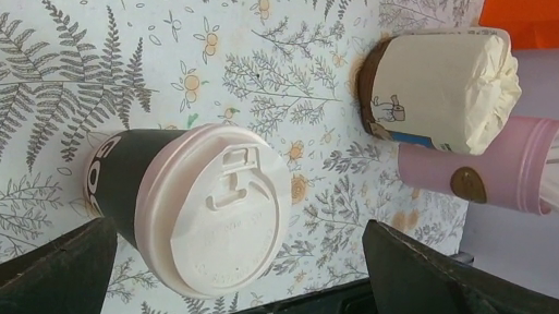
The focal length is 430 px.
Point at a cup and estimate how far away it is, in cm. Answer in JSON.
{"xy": [198, 196], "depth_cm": 18.7}
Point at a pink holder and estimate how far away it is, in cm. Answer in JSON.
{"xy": [503, 177], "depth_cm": 44.5}
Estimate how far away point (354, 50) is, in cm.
43.4
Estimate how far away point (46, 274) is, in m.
0.10
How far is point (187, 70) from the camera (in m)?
0.31
